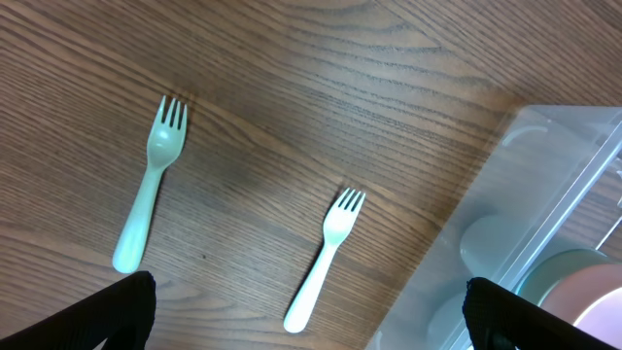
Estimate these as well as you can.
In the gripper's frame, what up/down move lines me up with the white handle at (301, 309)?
down 17.2 centimetres
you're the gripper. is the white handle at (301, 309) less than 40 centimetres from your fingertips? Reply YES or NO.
YES
